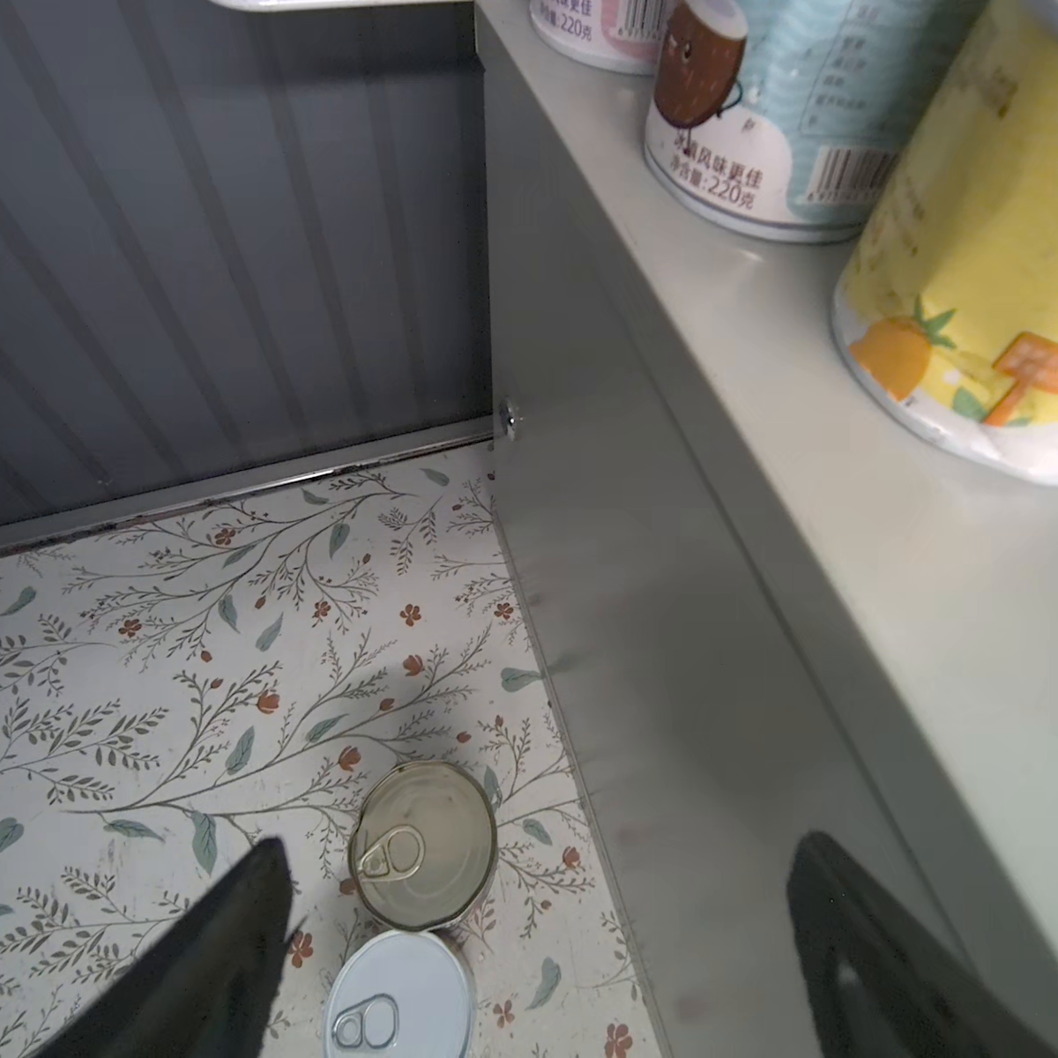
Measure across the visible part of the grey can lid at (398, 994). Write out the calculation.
Real span ≈ 7.4 cm
Edge pixels: (330, 994), (473, 994)
Span in the image = 473 - 330 = 143 px
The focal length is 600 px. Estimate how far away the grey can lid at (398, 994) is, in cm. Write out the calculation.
Depth = focal length * real span / span in the image = 600 * 7.4 / 143 = 31.0 cm
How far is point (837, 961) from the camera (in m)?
0.081
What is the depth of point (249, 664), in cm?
44.9
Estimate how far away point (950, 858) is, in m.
0.093
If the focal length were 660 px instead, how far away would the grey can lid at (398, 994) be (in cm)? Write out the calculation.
Depth = focal length * real span / span in the image = 660 * 7.4 / 143 = 34.2 cm
